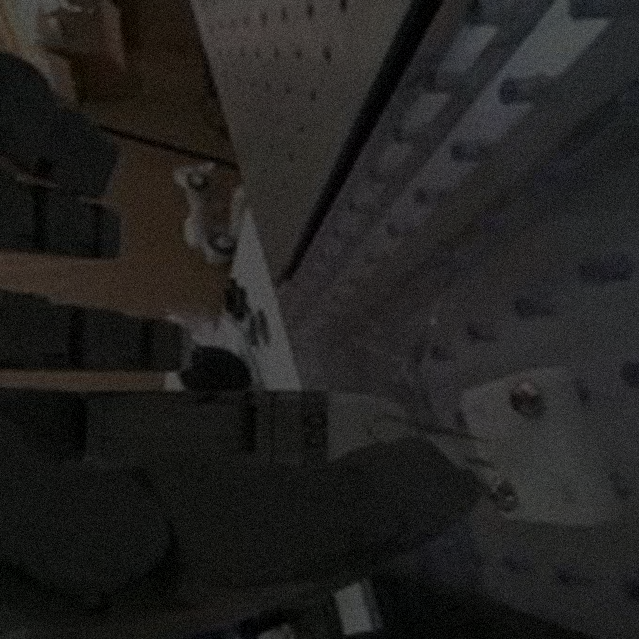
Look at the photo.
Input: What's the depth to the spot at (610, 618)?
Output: ~133 mm
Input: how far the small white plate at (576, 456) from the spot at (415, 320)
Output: ~86 mm
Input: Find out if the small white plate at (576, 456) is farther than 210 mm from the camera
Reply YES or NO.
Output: NO
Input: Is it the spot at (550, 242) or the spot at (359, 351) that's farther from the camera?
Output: The spot at (359, 351)
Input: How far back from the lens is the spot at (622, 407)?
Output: ~120 mm
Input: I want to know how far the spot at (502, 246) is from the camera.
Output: ~151 mm
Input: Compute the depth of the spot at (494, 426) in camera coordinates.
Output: ~149 mm
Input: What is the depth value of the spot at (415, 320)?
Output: ~204 mm
